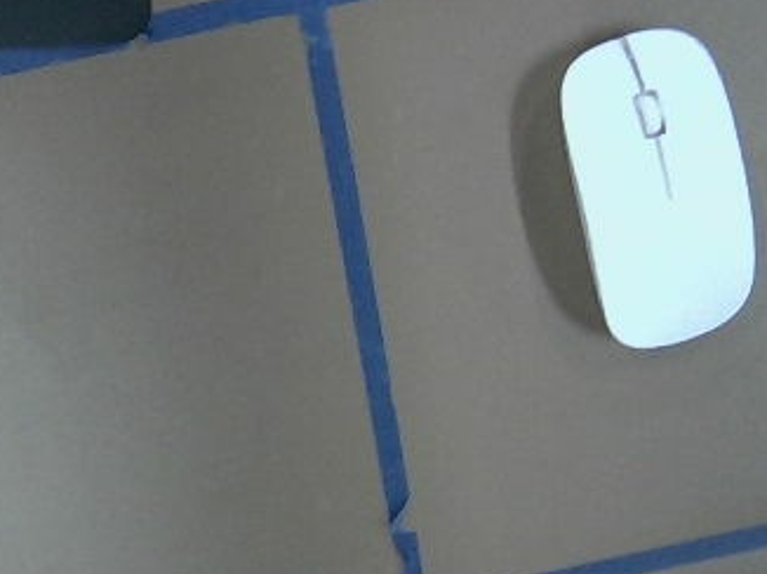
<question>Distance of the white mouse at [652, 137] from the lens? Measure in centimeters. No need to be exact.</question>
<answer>37 cm</answer>
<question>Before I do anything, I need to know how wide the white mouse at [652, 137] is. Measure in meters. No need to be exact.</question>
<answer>0.06 m</answer>
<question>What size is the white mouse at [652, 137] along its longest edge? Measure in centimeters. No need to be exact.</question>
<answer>11 cm</answer>
